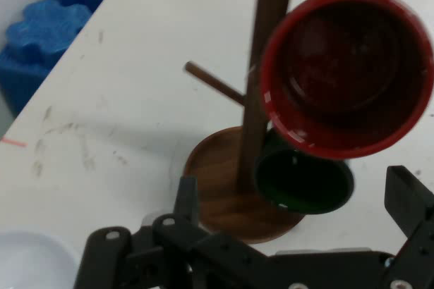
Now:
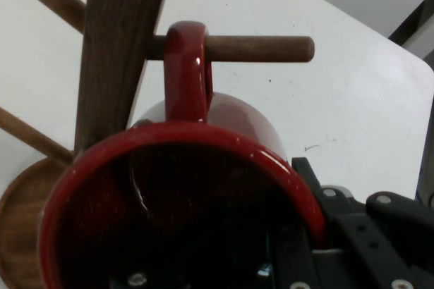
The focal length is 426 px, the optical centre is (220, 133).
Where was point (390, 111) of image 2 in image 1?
out of view
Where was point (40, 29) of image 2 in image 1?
[149, 62]
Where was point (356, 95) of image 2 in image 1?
hidden
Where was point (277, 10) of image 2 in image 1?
out of view
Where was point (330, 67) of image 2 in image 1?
hidden
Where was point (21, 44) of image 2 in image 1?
[140, 75]
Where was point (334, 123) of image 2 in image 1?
hidden
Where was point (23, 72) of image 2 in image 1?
[149, 93]
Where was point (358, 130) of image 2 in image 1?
hidden
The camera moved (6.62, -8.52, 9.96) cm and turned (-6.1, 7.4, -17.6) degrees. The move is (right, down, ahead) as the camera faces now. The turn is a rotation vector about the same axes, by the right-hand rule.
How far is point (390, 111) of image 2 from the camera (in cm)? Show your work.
Same point in image 1: out of view, so can't triangulate
Estimated depth ~ 57.4 cm
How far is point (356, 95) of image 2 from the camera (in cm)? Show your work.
Same point in image 1: hidden, so can't triangulate
Estimated depth ~ 56.8 cm
